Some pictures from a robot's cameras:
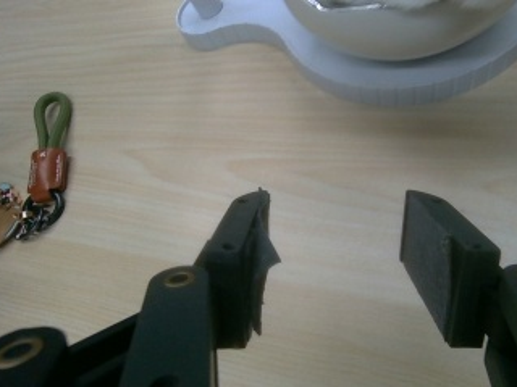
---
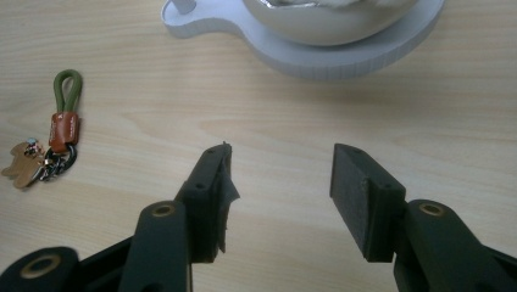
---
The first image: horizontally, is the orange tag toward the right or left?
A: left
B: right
A
